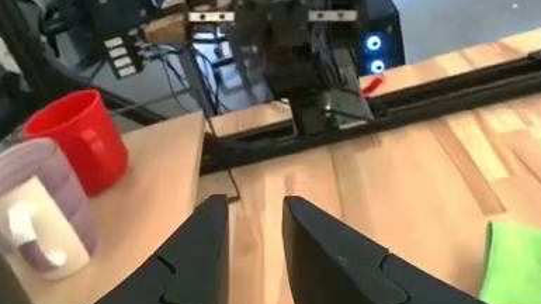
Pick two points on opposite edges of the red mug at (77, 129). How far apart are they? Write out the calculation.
Real size ≈ 11.7 cm
Edges: (48, 103), (125, 172)
Apparent size = sqrt((125 - 48)^2 + (172 - 103)^2) = 103 px
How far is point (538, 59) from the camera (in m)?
0.644
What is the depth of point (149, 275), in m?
0.067
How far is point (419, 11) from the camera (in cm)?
330.3
